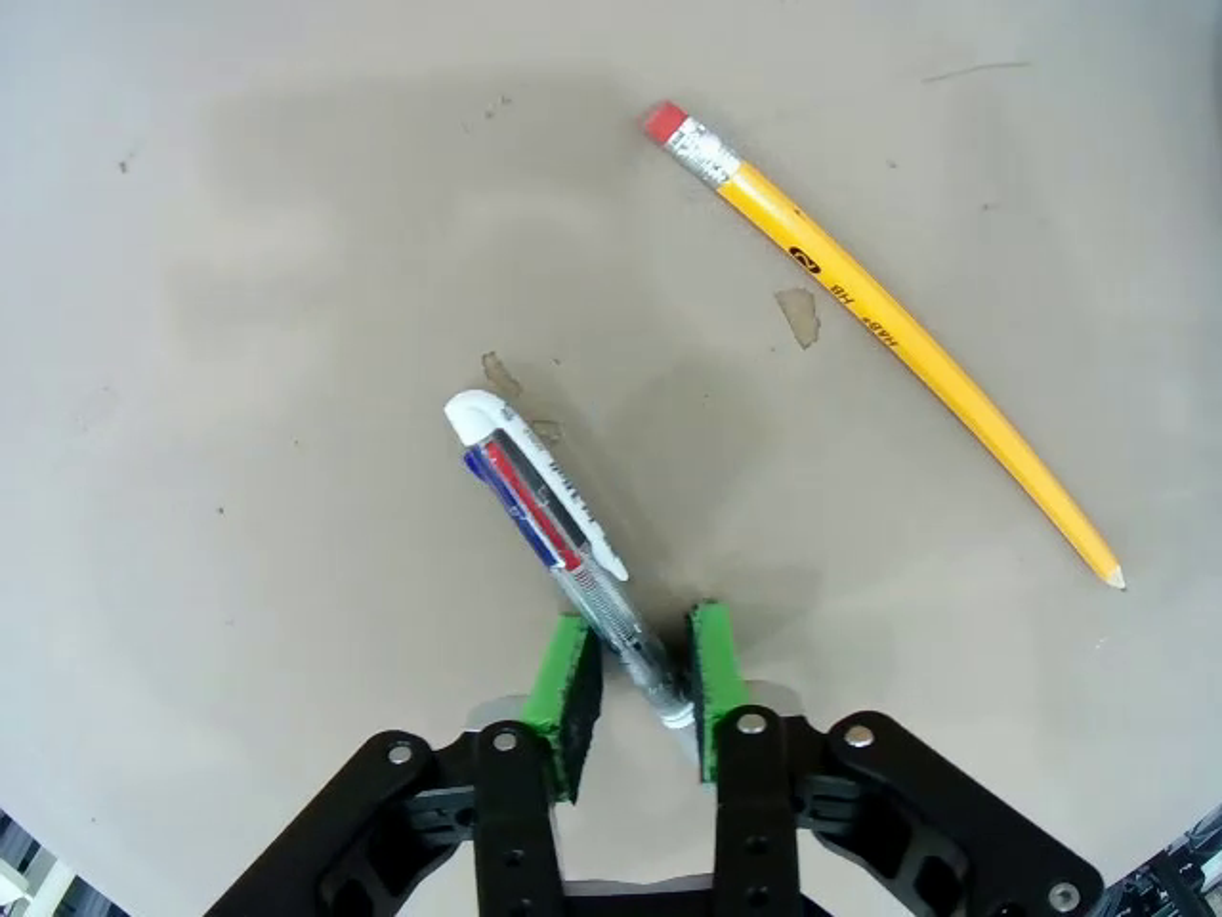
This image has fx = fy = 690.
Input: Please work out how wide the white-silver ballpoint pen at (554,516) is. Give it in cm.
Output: 1.3 centimeters.
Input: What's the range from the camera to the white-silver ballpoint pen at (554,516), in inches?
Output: 5.3 inches.
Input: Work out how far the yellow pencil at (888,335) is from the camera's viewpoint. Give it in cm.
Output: 12.3 centimeters.
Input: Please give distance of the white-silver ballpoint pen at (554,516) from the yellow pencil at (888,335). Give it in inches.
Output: 2.9 inches.
